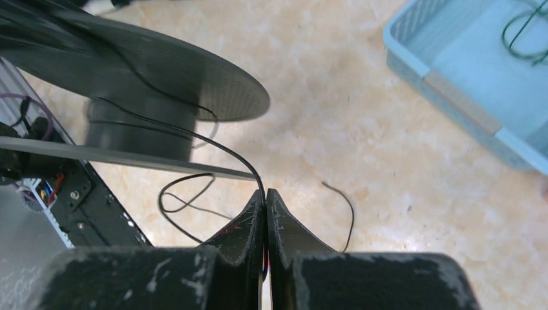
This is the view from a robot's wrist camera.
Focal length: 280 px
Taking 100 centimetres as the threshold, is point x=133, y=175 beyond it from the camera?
No

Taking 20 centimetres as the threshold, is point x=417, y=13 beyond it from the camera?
Yes

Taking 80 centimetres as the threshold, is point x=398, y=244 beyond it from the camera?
No

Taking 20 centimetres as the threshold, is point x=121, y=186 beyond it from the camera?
Yes

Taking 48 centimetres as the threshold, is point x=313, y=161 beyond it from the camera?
No

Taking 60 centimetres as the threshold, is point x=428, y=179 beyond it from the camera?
No

